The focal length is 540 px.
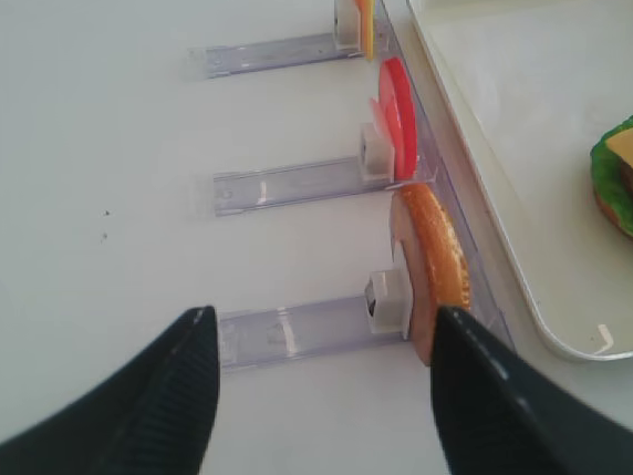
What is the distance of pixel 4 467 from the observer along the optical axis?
0.210 ft

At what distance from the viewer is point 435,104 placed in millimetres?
432

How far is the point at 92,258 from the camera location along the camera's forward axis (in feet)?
1.22

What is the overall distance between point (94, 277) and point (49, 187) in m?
0.09

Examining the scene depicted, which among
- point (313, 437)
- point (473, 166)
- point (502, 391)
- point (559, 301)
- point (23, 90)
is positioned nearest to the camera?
point (502, 391)

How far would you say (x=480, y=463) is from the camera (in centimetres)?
9.1

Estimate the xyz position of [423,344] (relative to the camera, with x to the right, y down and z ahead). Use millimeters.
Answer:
(55, 55, 282)

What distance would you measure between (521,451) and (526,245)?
309 millimetres

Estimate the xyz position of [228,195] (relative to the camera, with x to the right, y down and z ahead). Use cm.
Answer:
(-6.4, -3.1, 39.5)

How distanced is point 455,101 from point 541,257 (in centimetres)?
15.1

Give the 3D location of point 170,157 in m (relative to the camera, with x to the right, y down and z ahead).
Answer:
(-0.112, -0.062, 0.417)

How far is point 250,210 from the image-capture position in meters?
0.39

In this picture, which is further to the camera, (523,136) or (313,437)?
(523,136)

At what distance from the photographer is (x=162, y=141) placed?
1.402 ft

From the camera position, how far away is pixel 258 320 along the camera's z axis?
1.115 ft

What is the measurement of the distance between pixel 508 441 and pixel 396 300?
0.22 metres

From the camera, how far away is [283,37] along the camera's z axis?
0.49 m

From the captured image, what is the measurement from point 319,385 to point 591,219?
214 mm

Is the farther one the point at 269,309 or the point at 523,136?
the point at 523,136

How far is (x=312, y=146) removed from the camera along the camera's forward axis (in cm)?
41.7

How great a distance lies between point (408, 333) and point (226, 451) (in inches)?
4.62

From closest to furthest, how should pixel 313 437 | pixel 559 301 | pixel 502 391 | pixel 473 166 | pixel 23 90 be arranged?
pixel 502 391, pixel 313 437, pixel 559 301, pixel 473 166, pixel 23 90

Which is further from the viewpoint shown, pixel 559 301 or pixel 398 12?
pixel 398 12
